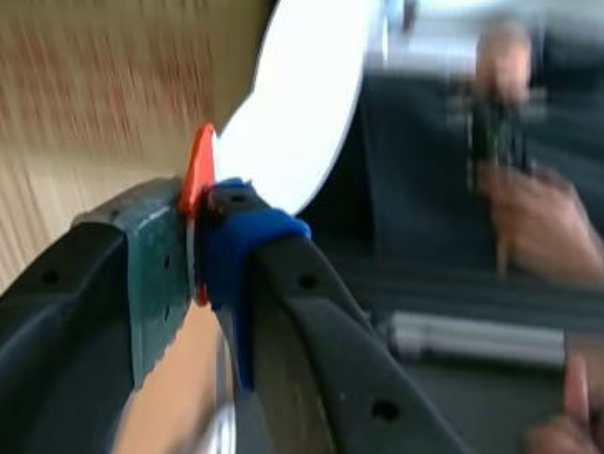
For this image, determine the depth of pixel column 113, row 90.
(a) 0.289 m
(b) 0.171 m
b
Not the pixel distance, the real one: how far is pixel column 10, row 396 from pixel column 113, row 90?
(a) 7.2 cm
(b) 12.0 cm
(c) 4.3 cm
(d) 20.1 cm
b
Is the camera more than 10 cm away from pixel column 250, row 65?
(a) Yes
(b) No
a
